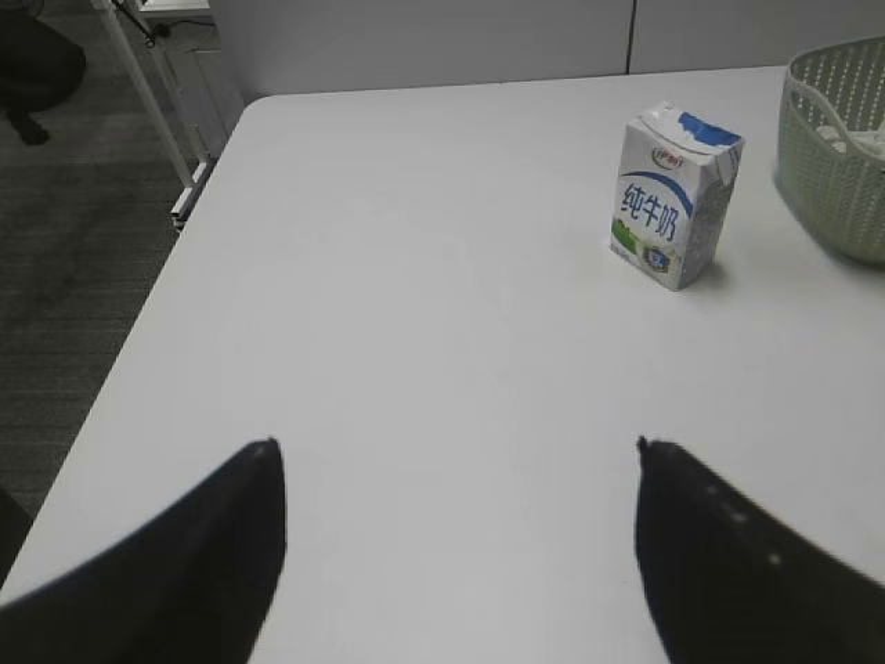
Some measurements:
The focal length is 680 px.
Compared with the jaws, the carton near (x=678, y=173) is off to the right.
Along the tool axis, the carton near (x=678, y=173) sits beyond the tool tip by 30.3 centimetres.
